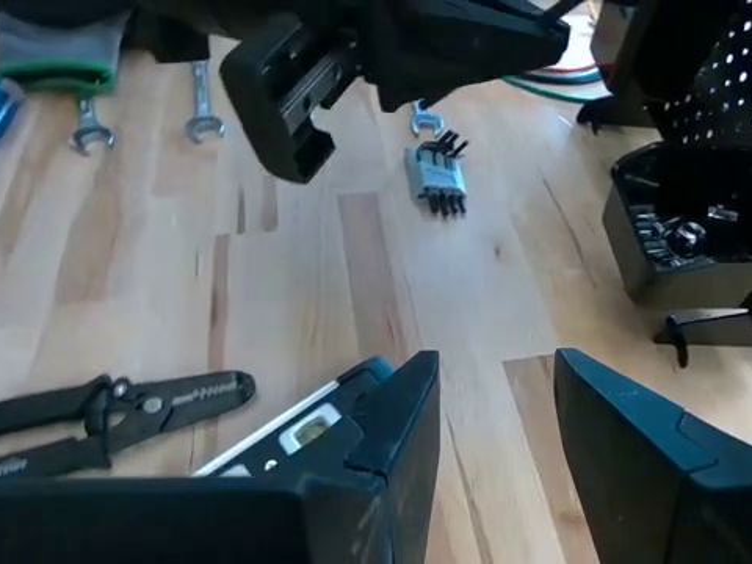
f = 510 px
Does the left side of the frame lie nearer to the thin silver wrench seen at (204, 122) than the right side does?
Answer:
Yes
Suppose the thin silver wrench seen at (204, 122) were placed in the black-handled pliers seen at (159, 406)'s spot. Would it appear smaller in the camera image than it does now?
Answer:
No
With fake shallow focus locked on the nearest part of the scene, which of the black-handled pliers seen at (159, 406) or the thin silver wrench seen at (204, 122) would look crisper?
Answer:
The black-handled pliers
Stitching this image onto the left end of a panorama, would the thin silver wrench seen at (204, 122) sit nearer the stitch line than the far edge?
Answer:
No
